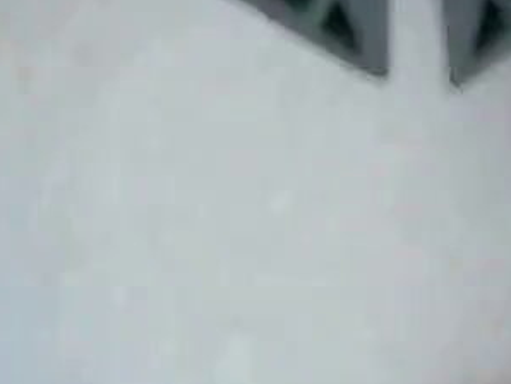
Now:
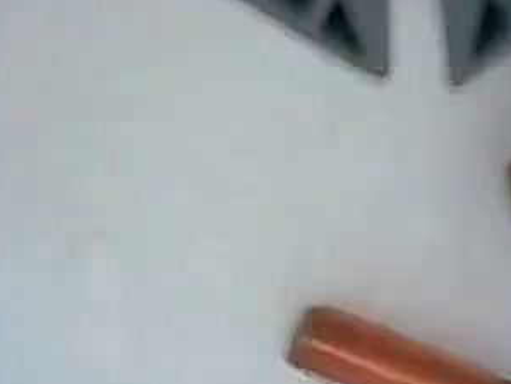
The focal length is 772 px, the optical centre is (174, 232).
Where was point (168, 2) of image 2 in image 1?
out of view
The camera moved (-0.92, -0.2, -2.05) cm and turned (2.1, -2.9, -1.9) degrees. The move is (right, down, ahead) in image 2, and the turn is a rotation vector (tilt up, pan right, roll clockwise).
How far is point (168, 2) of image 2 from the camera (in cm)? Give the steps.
Match in image 1: out of view, so can't triangulate
Estimated depth: about 26.8 cm
